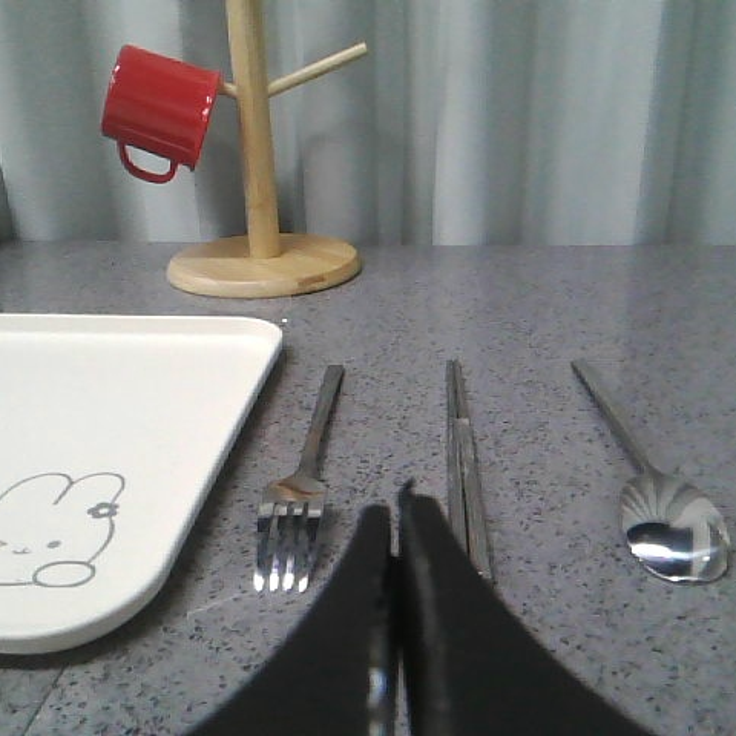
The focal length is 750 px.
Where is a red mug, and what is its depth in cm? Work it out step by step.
Pixel: (161, 98)
Edge pixels: (104, 102), (204, 132)
Size in pixels = √((204 - 104)² + (132 - 102)²) = 104 px
Real size ≈ 6.7 cm
Depth = focal length · real size / size in pixels = 750 · 6.7 / 104 = 48.3 cm
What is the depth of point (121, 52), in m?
0.504
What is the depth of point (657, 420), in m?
0.361
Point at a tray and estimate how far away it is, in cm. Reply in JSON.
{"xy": [69, 440], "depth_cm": 34.6}
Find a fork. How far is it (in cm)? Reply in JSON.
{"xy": [290, 506], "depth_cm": 27.4}
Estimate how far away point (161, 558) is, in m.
0.248
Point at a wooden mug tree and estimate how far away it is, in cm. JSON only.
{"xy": [266, 261], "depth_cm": 57.7}
